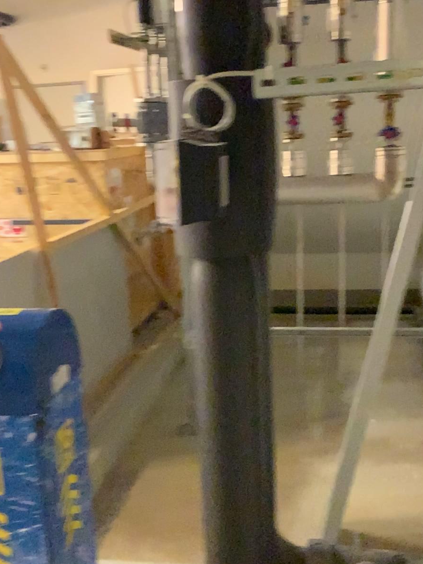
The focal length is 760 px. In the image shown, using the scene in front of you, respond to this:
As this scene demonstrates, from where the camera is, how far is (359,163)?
3432 millimetres

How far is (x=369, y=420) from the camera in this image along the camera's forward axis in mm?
3781

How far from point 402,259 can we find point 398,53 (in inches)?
74.5

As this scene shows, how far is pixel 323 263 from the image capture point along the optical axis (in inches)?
145

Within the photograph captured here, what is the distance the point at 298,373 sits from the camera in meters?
3.97

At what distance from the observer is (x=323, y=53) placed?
4.01 m

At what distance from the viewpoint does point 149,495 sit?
10.6 feet

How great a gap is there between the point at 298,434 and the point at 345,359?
19.0 inches

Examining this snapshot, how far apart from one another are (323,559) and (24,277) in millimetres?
2145

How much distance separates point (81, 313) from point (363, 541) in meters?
2.21

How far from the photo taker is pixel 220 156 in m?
1.43

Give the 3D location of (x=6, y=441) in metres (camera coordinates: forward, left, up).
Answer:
(2.02, 0.55, -0.42)

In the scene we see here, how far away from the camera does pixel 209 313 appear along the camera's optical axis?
5.32ft

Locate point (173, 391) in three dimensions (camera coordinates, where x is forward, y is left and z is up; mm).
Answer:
(4412, 219, -639)

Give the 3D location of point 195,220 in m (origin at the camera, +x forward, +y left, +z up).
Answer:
(1.50, 0.03, 0.12)

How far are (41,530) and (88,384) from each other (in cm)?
227

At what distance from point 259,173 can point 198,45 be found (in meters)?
0.27

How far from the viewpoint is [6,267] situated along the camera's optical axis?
363 centimetres
